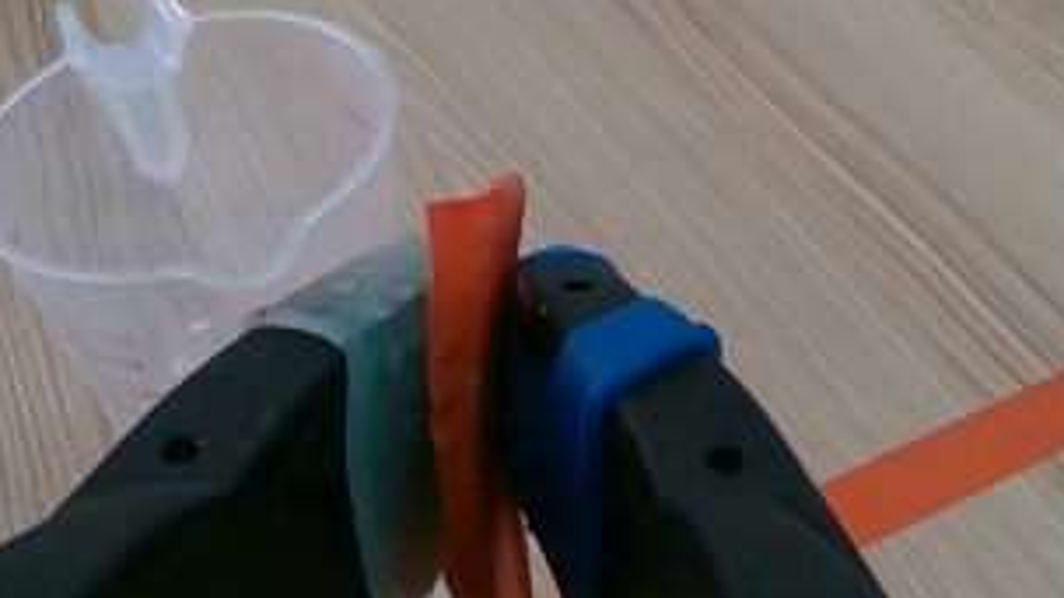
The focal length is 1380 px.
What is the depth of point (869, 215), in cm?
38.8
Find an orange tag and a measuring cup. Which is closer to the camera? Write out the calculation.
Orange tag: at (474, 229), depth ~ 11.5 cm
Measuring cup: at (187, 169), depth ~ 33.3 cm
Compare the depths: 11.5 < 33.3
Closer to the camera: orange tag
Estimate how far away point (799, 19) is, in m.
0.455
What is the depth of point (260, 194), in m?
0.340
